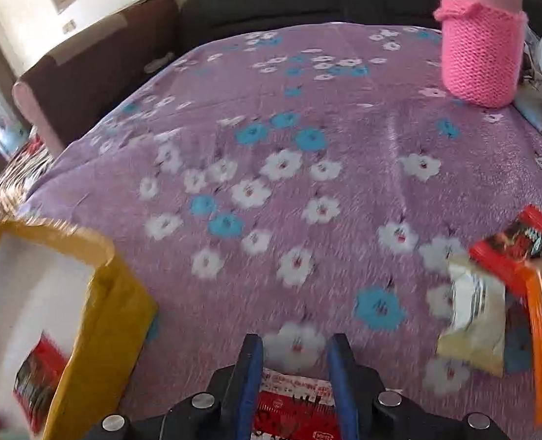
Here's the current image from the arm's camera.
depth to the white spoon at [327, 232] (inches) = not in the image
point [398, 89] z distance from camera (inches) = 10
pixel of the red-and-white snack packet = [300, 413]
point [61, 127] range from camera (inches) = 39
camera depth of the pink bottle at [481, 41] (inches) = 7
